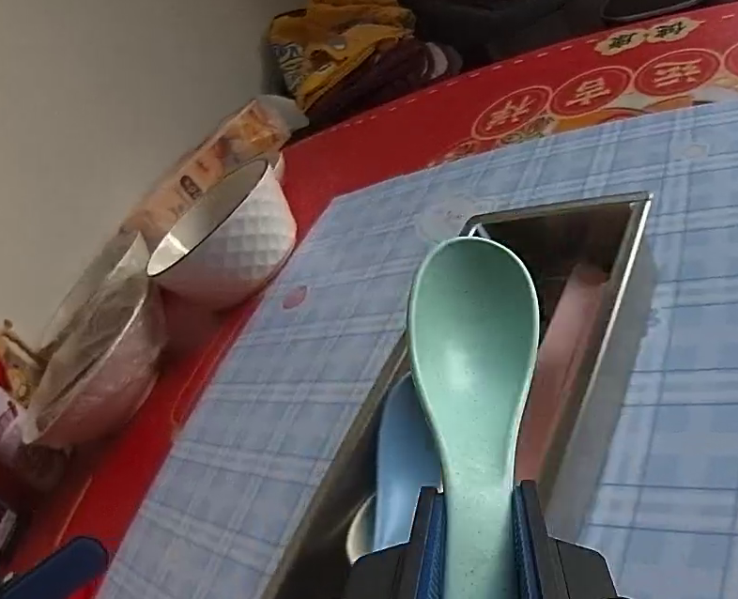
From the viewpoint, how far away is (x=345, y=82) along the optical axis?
833mm

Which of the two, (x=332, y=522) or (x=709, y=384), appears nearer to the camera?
(x=709, y=384)

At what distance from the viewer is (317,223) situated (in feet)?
1.711

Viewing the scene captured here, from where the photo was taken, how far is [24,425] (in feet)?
1.600

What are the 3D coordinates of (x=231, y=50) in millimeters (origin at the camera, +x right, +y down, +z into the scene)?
(-262, -451, 968)

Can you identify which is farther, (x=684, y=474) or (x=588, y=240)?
(x=588, y=240)

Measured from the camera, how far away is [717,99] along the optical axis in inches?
12.09

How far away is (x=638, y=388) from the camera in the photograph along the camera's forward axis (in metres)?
0.202

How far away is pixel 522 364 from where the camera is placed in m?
0.142

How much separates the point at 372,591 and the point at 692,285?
200 mm

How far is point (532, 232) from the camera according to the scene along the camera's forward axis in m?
0.262

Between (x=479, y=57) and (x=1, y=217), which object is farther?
(x=479, y=57)

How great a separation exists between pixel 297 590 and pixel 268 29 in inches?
41.73

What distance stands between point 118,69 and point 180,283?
55.1cm

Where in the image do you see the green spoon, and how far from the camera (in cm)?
(477,403), 13.5 cm

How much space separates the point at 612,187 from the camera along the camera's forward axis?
0.303m

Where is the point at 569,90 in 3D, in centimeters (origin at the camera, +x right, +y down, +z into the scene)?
(15.5, -17.4, 43.0)

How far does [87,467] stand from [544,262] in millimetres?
453
